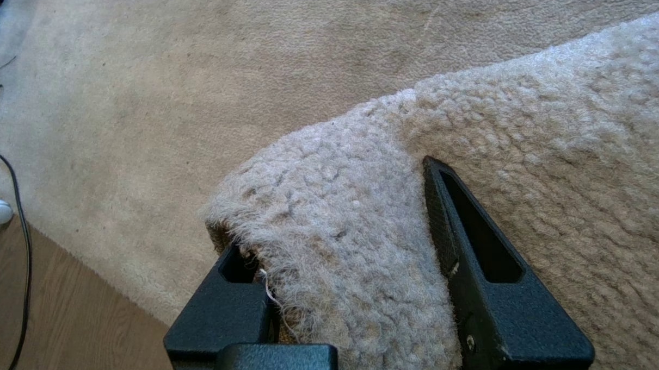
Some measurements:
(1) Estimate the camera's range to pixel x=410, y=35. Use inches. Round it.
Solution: Roughly 16 inches
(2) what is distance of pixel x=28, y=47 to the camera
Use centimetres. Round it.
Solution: Roughly 103 centimetres
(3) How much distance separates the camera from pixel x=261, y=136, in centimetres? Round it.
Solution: Roughly 48 centimetres
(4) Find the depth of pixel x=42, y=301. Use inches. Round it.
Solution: Roughly 27 inches
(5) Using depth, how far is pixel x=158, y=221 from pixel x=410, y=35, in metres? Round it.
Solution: Roughly 0.45 metres
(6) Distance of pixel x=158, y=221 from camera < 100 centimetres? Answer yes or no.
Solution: Yes
